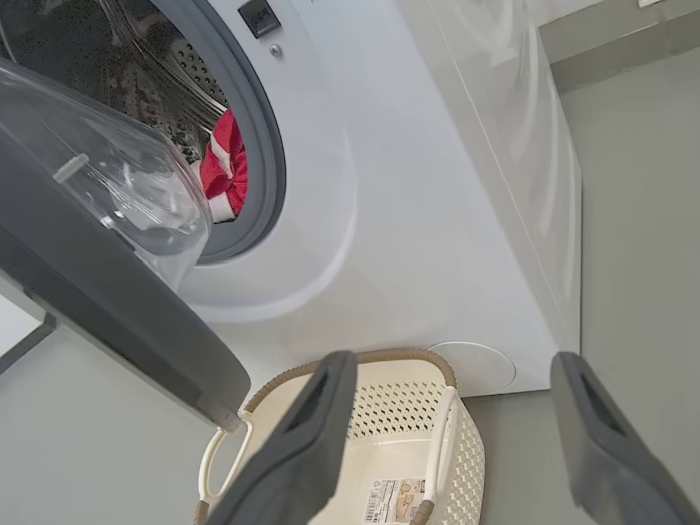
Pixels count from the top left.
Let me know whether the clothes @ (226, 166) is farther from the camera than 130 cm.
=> no
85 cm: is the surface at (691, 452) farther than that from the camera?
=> no
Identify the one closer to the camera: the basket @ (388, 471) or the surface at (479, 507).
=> the surface at (479, 507)
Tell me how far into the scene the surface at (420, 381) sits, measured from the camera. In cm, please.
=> 52.7 cm
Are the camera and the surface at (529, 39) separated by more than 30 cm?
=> yes
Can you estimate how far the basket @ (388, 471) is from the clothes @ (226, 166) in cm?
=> 38.7 cm
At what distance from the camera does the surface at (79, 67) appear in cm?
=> 71.4 cm
